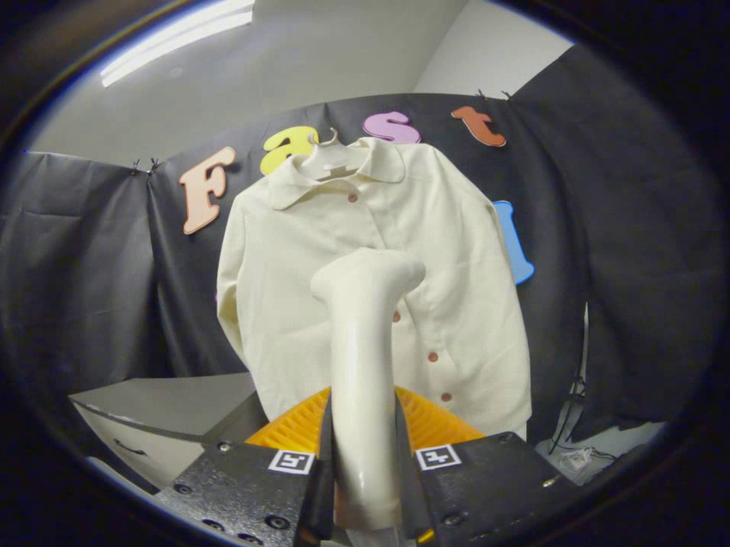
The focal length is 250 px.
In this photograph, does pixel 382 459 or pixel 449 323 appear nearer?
pixel 382 459

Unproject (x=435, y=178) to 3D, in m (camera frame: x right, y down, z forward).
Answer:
(0.117, -0.184, 0.378)

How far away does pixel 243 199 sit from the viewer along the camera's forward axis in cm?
37.9

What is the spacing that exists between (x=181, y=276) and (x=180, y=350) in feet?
0.927

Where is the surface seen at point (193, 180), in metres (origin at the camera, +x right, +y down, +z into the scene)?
(-0.638, -0.408, 0.707)

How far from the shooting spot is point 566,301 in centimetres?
63.1

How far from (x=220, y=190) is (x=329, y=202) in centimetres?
59.9

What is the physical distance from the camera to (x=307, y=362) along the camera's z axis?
0.296m

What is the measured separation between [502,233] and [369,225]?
21.8 cm

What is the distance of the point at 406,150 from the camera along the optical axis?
40.2 centimetres

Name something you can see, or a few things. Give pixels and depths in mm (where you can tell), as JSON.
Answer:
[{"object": "cream garment steamer", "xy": [360, 365], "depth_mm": 116}, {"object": "hanger", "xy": [329, 144]}, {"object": "cream button-up shirt", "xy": [304, 233], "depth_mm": 341}]

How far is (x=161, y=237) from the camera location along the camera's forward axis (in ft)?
2.208

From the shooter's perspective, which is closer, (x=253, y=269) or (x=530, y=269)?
(x=253, y=269)

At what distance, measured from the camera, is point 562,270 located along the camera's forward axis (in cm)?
64.1

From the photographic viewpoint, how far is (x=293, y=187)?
1.145ft

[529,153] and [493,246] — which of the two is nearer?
[493,246]

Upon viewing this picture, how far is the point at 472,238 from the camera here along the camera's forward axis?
0.348 m

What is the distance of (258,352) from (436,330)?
0.796 feet
